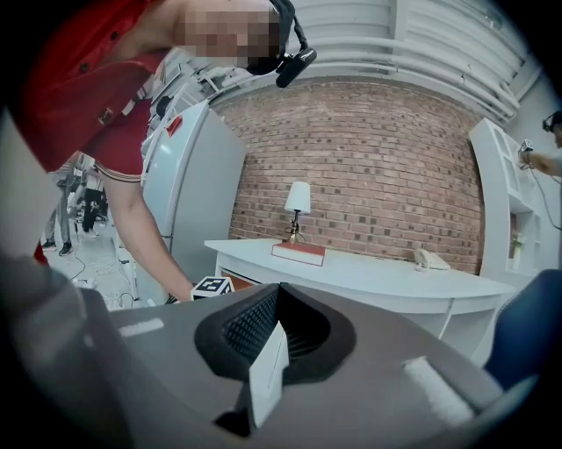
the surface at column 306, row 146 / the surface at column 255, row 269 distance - 100 cm
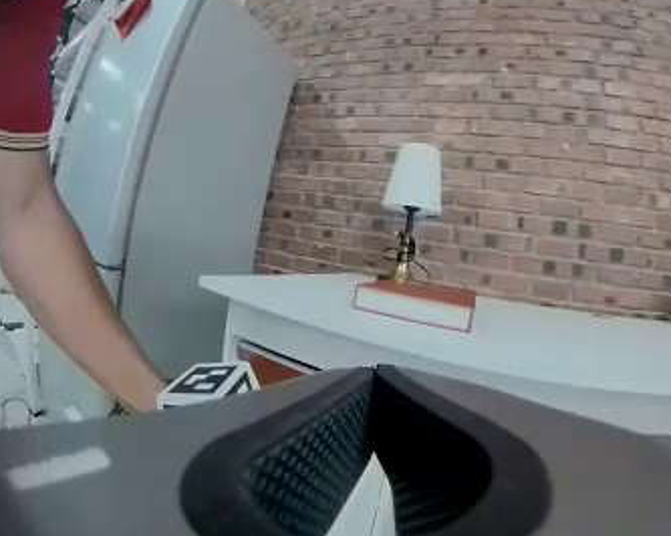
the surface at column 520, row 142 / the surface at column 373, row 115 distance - 52 cm
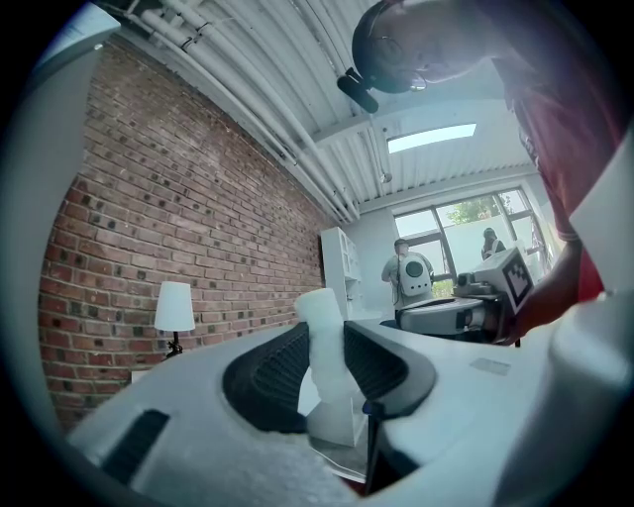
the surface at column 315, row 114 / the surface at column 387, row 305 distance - 307 cm
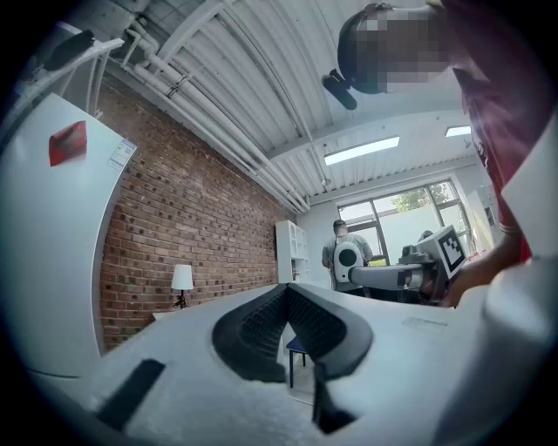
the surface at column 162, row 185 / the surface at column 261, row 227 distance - 145 cm
